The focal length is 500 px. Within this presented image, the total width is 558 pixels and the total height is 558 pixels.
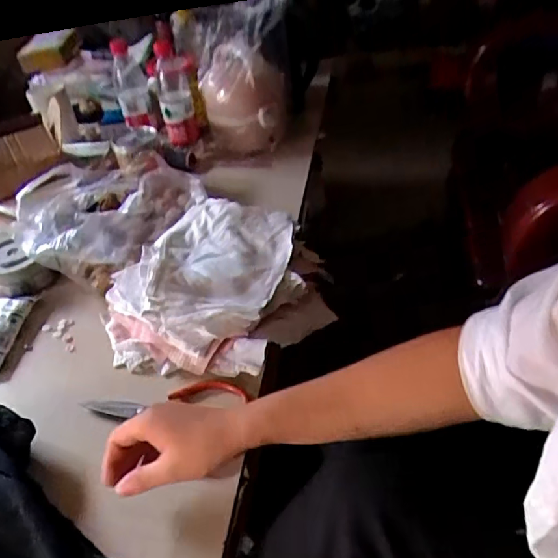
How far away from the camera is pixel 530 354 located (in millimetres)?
342

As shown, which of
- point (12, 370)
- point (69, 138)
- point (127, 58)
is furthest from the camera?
point (69, 138)

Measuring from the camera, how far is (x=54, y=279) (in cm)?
73.8

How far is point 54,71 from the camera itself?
1059mm

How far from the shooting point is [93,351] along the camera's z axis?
64.5cm

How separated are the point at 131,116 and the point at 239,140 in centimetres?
21.9

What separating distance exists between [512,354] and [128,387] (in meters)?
0.431

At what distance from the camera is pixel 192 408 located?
437mm

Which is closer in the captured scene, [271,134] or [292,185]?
[271,134]

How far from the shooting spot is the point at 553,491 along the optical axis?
31.3cm

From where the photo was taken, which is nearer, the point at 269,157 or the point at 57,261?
the point at 57,261

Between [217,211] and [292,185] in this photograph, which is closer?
[217,211]

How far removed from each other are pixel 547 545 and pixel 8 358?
617 millimetres

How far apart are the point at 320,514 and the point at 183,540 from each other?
16.7 centimetres

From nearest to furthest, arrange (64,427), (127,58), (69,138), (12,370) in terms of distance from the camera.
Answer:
(64,427)
(12,370)
(127,58)
(69,138)

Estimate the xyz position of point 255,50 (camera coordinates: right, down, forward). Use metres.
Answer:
(-0.041, -0.405, 0.885)

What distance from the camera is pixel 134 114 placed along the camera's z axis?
3.174ft

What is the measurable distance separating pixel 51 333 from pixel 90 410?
0.159 meters

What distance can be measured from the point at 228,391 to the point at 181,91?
24.50 inches

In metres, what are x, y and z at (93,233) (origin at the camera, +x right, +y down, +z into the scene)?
(-0.271, -0.067, 0.729)

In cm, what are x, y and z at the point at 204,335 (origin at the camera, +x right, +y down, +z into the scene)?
(-8.4, 6.4, 56.4)

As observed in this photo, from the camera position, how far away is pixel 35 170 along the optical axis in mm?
841

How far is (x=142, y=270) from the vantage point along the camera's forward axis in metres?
0.625
